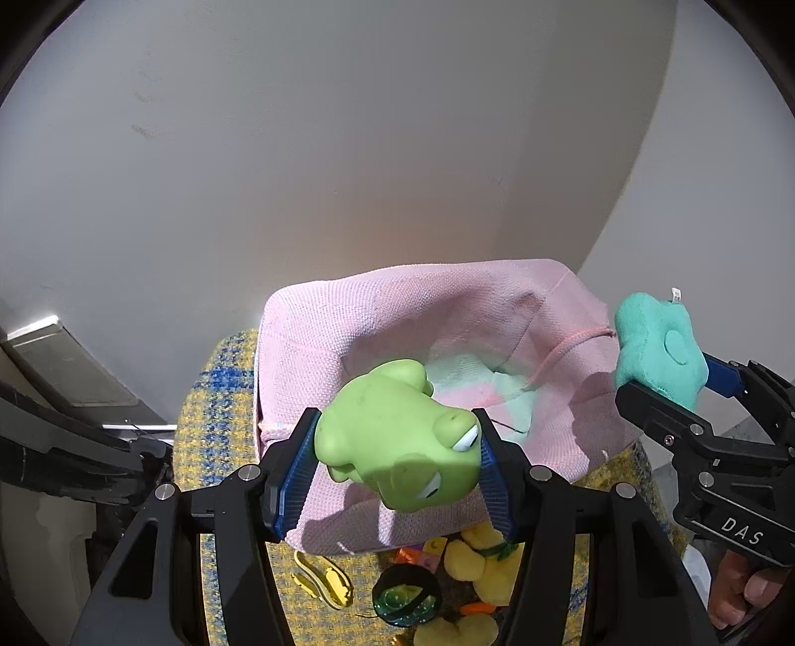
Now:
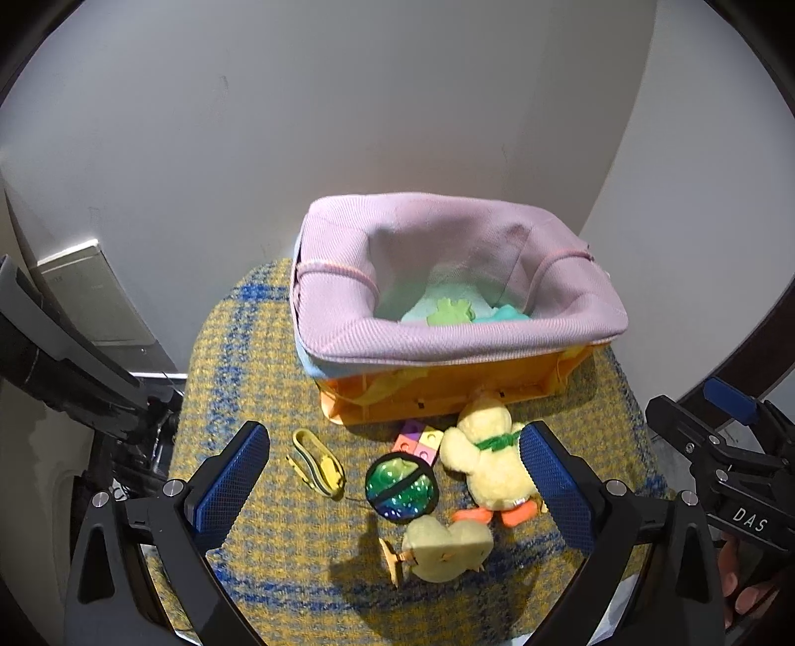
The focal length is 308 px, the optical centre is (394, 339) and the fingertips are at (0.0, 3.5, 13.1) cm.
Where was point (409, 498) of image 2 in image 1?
[417, 615]
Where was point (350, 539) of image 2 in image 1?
[365, 637]
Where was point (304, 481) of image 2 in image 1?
[313, 596]
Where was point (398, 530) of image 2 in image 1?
[409, 626]
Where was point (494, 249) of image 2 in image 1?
[497, 322]
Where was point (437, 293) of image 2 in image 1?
[432, 369]
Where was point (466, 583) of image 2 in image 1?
out of view
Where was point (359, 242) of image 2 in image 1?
[331, 370]
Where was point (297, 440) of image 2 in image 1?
[298, 558]
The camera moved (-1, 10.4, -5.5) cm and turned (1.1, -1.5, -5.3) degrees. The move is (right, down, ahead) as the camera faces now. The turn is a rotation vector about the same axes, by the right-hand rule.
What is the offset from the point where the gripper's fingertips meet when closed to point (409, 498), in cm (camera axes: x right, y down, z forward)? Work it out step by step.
Match in image 1: (417, 615)
Lens distortion: too large to triangulate
Estimated depth ~ 22.8 cm
Right of the camera ~ 1.3 cm
Down from the camera ~ 13.0 cm
From the fingertips = (right, down, depth) - fingertips = (1.3, 13.0, 22.8) - (0.0, 3.5, 13.1) = (1.3, 9.5, 9.7) cm
If I closed now, would that point be between the fingertips? no
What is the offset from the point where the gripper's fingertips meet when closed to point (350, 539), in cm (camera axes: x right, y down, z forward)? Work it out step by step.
Match in image 1: (365, 637)
Lens distortion: too large to triangulate
Estimated depth ~ 24.5 cm
Right of the camera ~ -4.1 cm
Down from the camera ~ 19.0 cm
From the fingertips = (right, down, depth) - fingertips = (-4.1, 19.0, 24.5) - (0.0, 3.5, 13.1) = (-4.1, 15.5, 11.4) cm
If I closed now, would that point be between the fingertips? no
